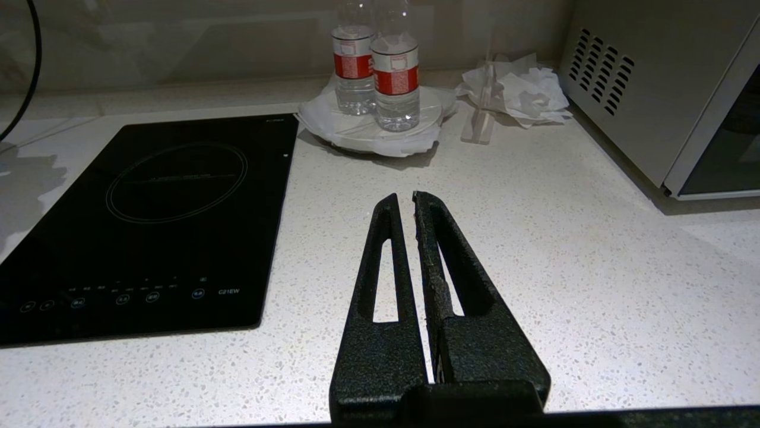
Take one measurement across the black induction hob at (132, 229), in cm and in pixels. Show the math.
True size ≈ 30.6 cm
Opposite edges: (24, 238), (279, 219)
Size in the image = √((279 − 24)² + (238 − 219)²) = 256 px
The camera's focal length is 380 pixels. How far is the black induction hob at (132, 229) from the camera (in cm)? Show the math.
Distance = focal length × true size / size in the image = 380 × 30.6 / 256 = 45.4 cm
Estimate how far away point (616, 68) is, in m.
0.513
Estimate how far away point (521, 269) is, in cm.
40.1
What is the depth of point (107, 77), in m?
0.672
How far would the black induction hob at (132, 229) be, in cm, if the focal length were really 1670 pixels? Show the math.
Distance = focal length × true size / size in the image = 1670 × 30.6 / 256 = 199.6 cm
